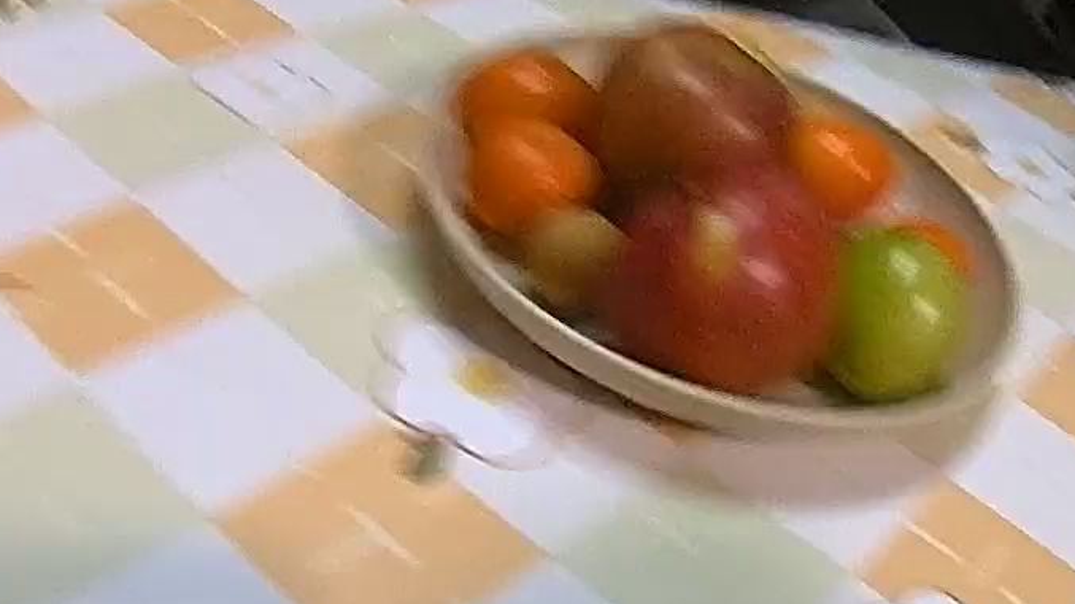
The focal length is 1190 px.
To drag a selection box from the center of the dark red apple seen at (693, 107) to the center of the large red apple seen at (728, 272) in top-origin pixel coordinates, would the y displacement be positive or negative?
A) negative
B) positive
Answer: B)
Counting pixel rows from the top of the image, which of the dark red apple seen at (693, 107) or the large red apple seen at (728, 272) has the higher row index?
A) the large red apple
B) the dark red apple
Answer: A)
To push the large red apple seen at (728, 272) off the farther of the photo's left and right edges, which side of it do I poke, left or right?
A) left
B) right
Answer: B)
